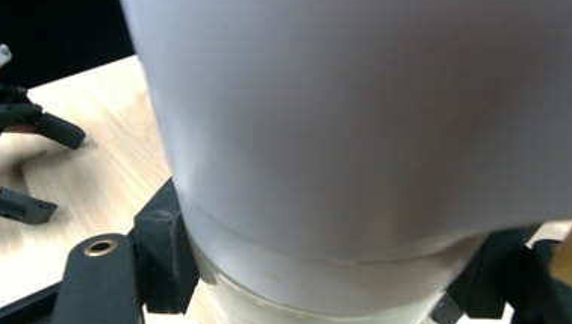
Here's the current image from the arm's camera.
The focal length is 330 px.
Question: Which has more distance from the camera: the surface at <99, 21> or the white-lidded jar near <356, 117>?
Answer: surface at <99, 21>

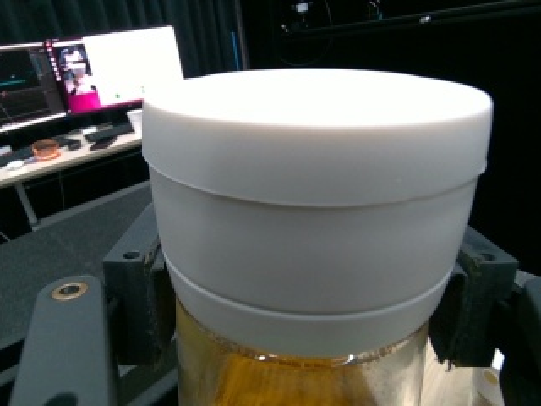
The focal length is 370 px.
Question: Which has more distance from the camera: the surface at <482, 345> or the jar near <316, 210>?
Answer: surface at <482, 345>

